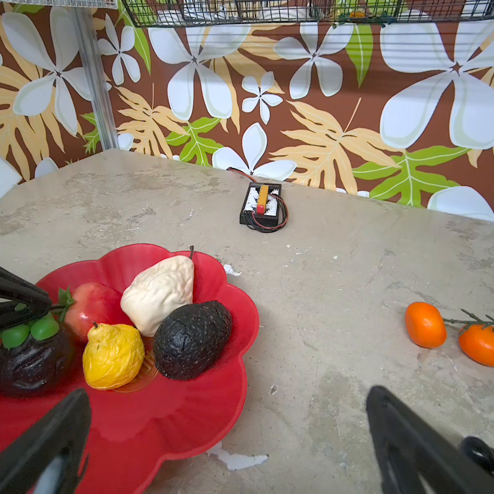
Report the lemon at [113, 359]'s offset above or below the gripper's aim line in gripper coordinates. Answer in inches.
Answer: The up/down offset of the lemon at [113, 359] from the tool axis, in the gripper's own frame, is 4.0 in down.
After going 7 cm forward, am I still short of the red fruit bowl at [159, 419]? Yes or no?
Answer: yes
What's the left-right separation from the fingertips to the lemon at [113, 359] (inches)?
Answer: It's 3.8 in to the left.
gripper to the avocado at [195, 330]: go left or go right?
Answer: Confirmed: left.
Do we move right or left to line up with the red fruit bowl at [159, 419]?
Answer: Should be left.
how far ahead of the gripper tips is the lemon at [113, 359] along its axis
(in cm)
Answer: About 11.3 cm.
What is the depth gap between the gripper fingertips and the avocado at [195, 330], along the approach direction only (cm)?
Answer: 12.9 cm forward.
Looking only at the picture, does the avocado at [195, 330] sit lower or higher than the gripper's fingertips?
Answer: In the picture, the avocado at [195, 330] appears higher than the gripper's fingertips.
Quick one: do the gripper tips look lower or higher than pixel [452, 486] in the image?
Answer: The gripper tips are higher in the image.
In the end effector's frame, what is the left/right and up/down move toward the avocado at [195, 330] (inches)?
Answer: The alignment correction needed for the avocado at [195, 330] in the end effector's frame is 1.0 in to the left and 3.5 in down.
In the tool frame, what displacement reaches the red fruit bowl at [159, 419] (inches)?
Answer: It's 2.2 in to the left, 5.8 in down and 3.6 in forward.
